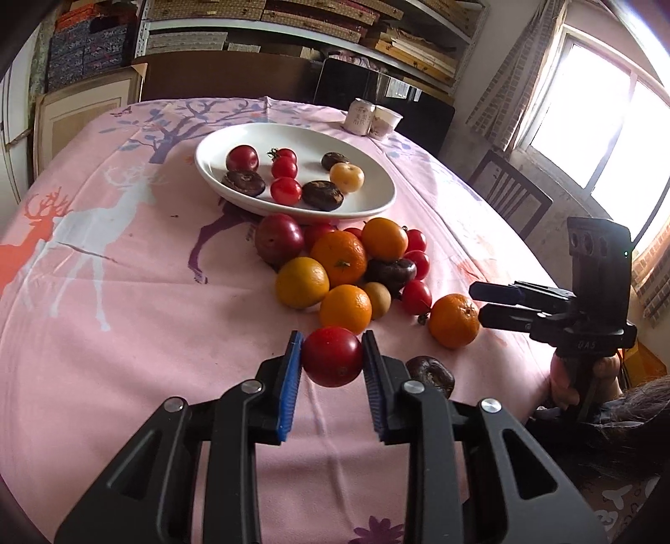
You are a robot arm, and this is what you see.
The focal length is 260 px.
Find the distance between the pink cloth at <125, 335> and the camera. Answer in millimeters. 126 millimeters
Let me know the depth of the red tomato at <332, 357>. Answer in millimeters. 105 millimeters
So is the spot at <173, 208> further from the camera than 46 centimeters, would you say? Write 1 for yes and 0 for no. 0
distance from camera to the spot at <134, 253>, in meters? 0.170 meters
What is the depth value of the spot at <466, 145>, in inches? 54.5 inches
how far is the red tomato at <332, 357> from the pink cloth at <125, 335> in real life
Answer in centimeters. 13.7 centimeters
